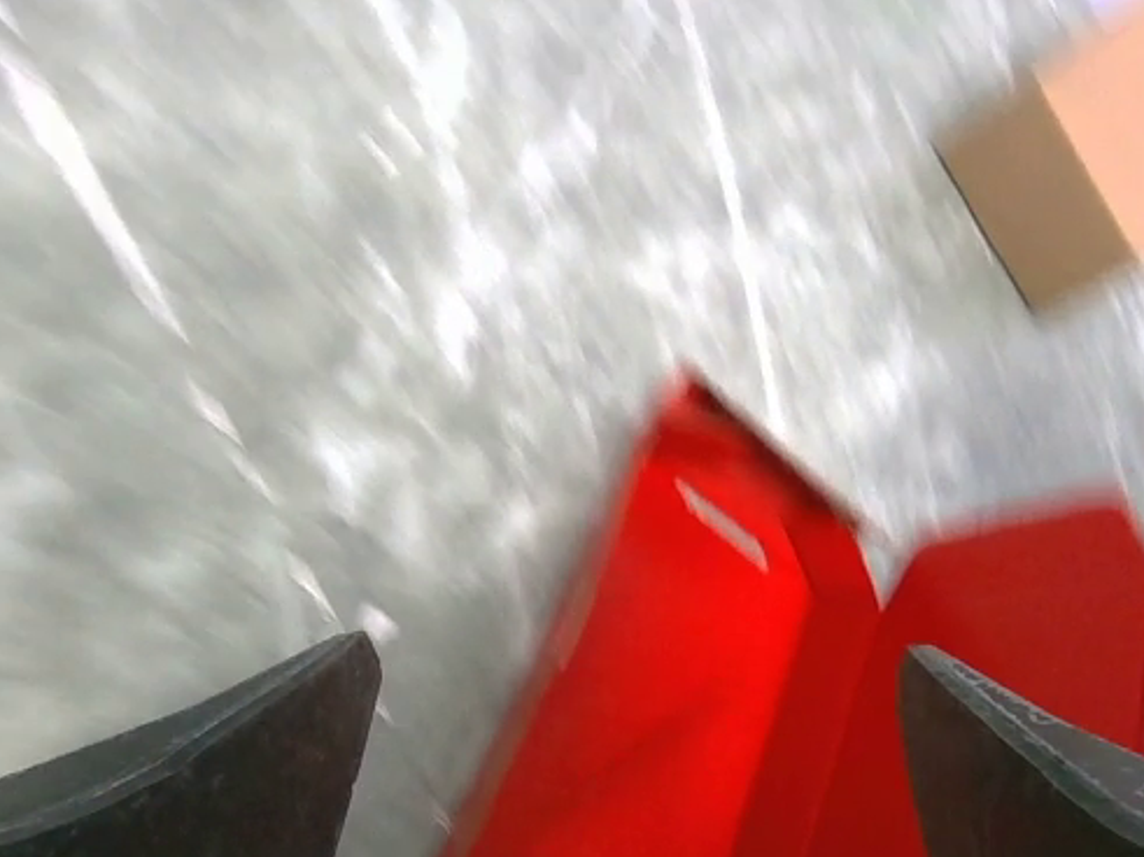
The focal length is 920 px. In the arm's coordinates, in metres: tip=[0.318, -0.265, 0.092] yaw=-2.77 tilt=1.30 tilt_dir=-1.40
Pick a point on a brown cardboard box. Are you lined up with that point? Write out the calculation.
Brown cardboard box: pixel (1077, 173)
Where the gripper would land if it went straight down: (443, 723)
Offset right in the image ≈ 0.225 m
Offset up in the image ≈ 0.244 m
Image right, in the arm's axes = (cos(yaw), sin(yaw)) = (cos(-2.77), sin(-2.77)) = (-0.932, -0.363)
Image up, in the arm's axes = (-sin(yaw), cos(yaw)) = (0.363, -0.932)
Move = offset right × image right + offset up × image up = 0.225 × (-0.932, -0.363) + 0.244 × (0.363, -0.932) = (-0.121, -0.309) m
New position = tip + move = (0.318, -0.265) + (-0.121, -0.309) = (0.197, -0.574) m
Distance to move = √((-0.121)² + (-0.309)²) = 0.332 m
Lined up (within 0.02 m)? 0.332 ≥ 0.02, so no
